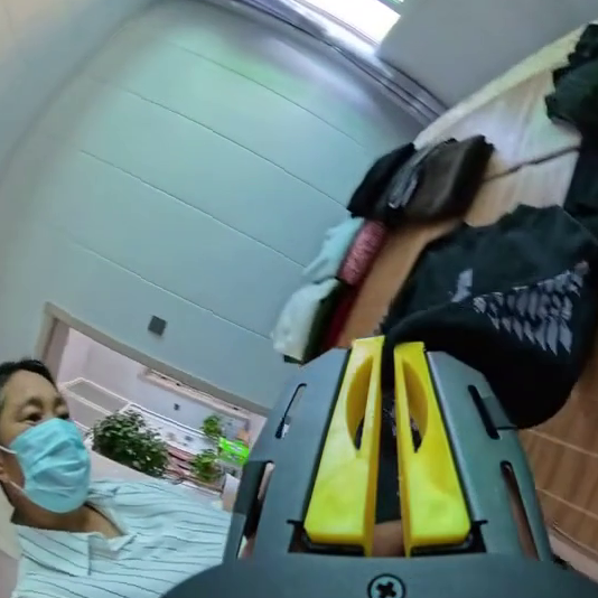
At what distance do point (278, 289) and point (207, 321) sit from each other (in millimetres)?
556

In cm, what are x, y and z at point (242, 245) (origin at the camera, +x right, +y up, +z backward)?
(-41.8, 38.7, -233.8)

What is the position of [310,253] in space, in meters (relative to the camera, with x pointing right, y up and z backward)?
(0.080, 0.342, -2.406)

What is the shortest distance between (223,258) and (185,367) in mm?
814

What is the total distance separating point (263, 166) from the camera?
2389 mm

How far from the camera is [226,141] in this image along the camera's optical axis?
2.346 m

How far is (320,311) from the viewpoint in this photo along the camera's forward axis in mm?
1462

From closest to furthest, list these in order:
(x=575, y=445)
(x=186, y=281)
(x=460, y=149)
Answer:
(x=575, y=445), (x=460, y=149), (x=186, y=281)

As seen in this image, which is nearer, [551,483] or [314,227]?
[551,483]

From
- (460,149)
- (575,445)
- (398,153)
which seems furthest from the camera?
(398,153)

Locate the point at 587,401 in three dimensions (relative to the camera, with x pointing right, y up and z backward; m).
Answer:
(0.410, -0.137, -0.304)

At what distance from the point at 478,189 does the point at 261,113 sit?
2072 mm

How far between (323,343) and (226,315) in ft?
3.484

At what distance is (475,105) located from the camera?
4.366ft

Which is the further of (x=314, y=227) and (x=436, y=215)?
(x=314, y=227)

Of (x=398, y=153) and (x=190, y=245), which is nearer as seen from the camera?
(x=398, y=153)

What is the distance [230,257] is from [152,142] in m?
1.115

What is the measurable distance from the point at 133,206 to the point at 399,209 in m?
1.934

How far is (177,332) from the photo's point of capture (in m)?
2.242

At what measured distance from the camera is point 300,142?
2.440 metres

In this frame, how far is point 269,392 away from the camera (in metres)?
2.285

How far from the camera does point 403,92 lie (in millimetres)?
2352

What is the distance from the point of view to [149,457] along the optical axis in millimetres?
2383
